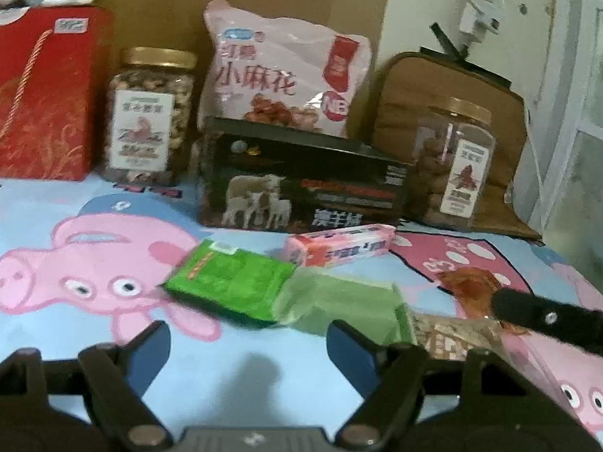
**Question:** Hooking the red box at <20, 77> and towing it rightward across the picture would take it which way, toward the centre or away from the centre?
**Answer:** Toward the centre

**Question:** For a person standing where the camera is and facing the same way, which hand, right or left, is farther from the red box at <20, 77>?
**Answer:** Right

